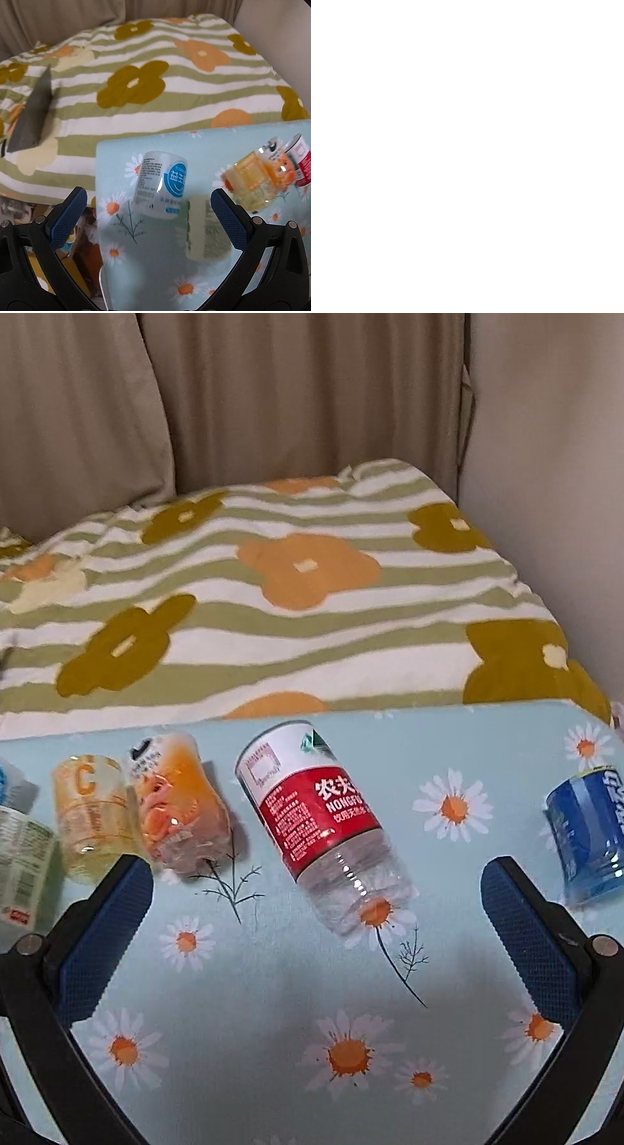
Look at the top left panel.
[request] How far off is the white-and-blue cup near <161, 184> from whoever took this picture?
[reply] 15.9cm
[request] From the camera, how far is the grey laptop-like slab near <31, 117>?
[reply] 35.3cm
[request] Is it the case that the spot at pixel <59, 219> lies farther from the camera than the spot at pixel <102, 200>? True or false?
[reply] False
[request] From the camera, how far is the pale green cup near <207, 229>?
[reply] 14.4cm
